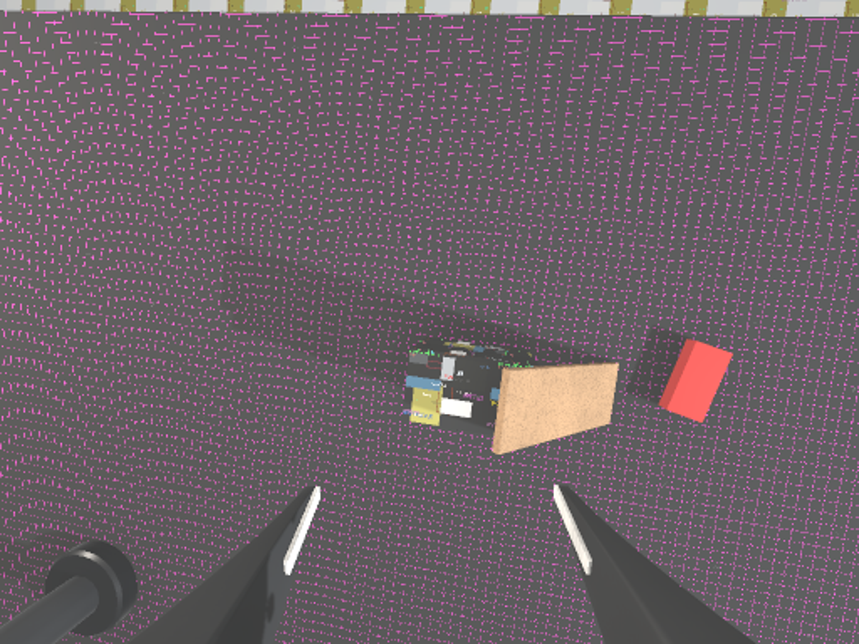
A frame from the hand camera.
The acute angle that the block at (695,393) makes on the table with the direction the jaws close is 69°.
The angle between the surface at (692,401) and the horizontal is 0°.
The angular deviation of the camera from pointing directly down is 9°.
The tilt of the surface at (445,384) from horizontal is 0°.
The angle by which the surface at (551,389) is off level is 49°.
